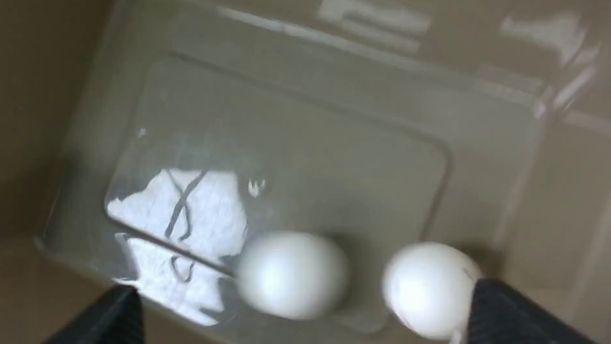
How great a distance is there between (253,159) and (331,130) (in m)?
0.046

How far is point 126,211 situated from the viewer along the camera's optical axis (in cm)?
34.3

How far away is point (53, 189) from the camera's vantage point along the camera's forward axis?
35.4cm

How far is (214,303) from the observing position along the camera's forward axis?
0.319 metres

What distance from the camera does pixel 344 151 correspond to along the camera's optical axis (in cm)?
30.0

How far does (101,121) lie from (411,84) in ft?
0.615

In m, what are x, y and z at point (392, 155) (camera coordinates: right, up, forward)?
(0.043, 0.008, 0.292)

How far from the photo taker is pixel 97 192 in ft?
1.148

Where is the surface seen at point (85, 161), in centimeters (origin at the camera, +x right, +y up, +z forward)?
(-13.4, 0.7, 35.3)

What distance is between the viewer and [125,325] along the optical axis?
0.346 feet

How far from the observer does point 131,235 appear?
341mm

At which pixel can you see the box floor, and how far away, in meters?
(311, 143), 0.306 meters

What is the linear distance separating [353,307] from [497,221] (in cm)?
8.1

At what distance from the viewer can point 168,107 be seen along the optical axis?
1.108ft

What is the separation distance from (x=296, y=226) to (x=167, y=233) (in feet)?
0.258
